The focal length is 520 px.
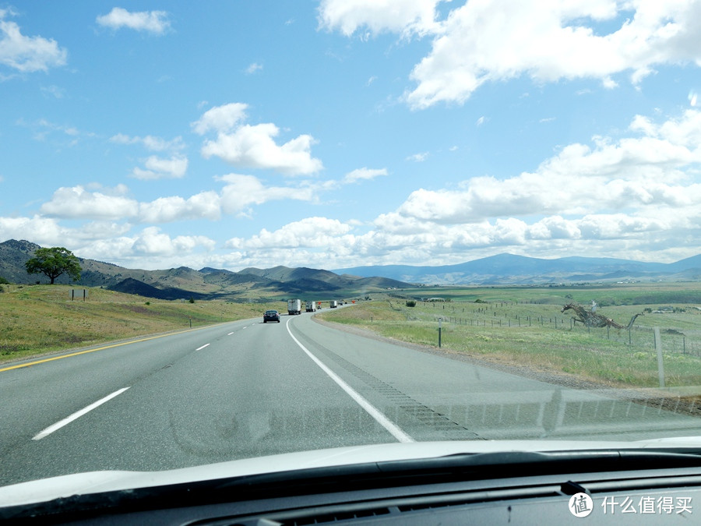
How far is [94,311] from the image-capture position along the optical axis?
174ft

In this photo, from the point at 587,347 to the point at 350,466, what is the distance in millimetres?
24086

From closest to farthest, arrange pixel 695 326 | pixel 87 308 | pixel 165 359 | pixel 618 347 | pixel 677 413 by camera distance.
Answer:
pixel 677 413, pixel 165 359, pixel 618 347, pixel 695 326, pixel 87 308

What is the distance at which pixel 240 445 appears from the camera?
5.95 metres

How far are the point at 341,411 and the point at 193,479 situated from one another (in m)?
5.07

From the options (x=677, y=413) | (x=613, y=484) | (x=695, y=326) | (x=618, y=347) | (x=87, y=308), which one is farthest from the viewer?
(x=87, y=308)

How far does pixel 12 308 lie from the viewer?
3981 cm

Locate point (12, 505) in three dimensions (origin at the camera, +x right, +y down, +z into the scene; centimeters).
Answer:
(-173, 124, 265)

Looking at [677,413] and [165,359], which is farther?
[165,359]

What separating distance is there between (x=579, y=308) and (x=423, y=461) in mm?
45946

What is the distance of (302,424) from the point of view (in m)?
7.03

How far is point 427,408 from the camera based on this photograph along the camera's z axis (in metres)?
8.10

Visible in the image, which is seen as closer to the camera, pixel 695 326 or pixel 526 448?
pixel 526 448

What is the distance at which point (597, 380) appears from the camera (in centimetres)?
1165

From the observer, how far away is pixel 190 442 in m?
6.10

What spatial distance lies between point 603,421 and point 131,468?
6013 millimetres

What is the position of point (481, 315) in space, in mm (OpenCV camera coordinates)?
(18396, 7424, 72500)

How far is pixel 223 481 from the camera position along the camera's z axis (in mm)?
2850

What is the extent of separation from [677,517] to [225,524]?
2.28 meters

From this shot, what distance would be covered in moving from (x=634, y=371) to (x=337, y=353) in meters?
8.93

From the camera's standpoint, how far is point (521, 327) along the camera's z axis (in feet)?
147

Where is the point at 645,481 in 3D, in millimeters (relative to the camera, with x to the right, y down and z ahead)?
(1721, 1273, 3020)

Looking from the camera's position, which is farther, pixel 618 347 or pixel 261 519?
pixel 618 347
